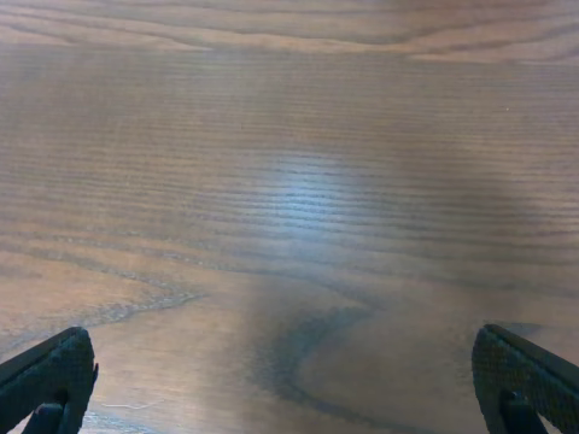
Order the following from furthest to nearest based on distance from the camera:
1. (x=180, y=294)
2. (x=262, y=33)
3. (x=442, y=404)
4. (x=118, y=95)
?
(x=262, y=33) → (x=118, y=95) → (x=180, y=294) → (x=442, y=404)

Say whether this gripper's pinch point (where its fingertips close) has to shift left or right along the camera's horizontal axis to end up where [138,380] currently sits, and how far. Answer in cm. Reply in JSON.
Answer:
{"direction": "left", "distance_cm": 6.4}

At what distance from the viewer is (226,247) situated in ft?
0.667

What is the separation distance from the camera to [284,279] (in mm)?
195

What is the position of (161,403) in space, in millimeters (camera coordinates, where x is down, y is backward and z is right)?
(81, -168, -56)

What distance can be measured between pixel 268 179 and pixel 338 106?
7.0 centimetres

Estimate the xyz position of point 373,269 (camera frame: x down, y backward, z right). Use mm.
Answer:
(26, -197, 42)

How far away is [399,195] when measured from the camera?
21.8cm

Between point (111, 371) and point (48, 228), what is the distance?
0.090 m

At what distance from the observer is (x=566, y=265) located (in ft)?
0.646

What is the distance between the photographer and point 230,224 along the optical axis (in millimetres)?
210

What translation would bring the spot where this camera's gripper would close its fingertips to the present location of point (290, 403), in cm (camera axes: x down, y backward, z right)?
(4.6, -7.3, 0.4)

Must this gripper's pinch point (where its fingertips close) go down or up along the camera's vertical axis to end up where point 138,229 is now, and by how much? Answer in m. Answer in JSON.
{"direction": "up", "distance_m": 0.028}

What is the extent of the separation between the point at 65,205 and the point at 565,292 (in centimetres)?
26.4

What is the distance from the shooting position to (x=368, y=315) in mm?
186

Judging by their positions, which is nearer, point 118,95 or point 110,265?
point 110,265

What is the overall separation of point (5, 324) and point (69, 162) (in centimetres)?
9.8

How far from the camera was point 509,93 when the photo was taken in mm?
254

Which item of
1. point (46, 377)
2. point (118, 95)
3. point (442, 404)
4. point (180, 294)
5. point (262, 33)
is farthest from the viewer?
point (262, 33)

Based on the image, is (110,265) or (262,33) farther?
(262,33)

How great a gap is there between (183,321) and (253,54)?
189 millimetres

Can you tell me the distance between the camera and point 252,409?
0.167 meters

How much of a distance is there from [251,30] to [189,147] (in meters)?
0.114

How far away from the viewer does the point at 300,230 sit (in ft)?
0.681

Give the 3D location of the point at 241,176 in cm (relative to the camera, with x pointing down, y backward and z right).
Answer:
(-2.3, -22.5, -2.8)

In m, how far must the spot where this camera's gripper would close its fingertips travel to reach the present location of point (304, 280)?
0.100

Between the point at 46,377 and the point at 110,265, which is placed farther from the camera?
the point at 110,265
